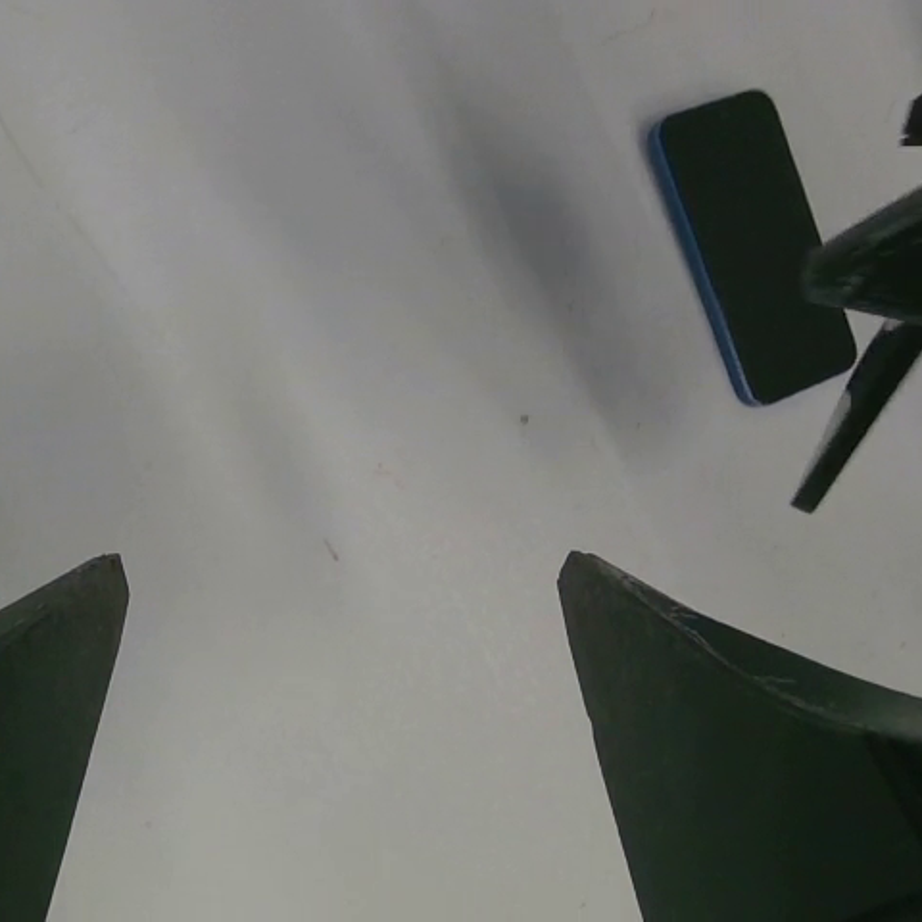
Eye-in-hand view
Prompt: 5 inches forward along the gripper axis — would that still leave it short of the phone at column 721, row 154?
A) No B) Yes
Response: B

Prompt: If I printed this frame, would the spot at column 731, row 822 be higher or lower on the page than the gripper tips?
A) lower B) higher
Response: A

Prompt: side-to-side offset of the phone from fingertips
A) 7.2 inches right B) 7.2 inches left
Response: A

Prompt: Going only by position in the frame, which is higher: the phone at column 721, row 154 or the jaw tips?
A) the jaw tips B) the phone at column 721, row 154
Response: B

